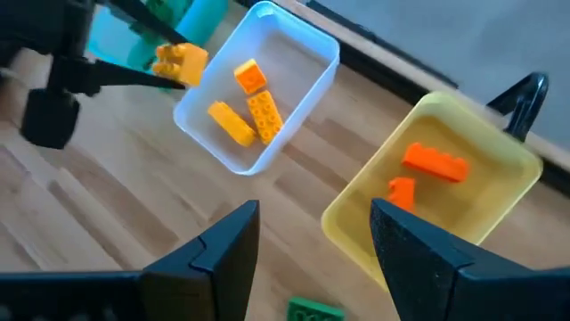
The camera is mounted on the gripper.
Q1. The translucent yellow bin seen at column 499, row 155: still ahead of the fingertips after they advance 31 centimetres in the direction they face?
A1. No

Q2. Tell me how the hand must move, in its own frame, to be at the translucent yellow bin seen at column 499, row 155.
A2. Right: 21.2 centimetres, down: 4.6 centimetres, forward: 19.3 centimetres

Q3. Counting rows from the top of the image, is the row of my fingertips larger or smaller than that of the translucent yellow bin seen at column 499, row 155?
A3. Larger

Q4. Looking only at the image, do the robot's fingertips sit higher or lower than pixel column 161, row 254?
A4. Higher

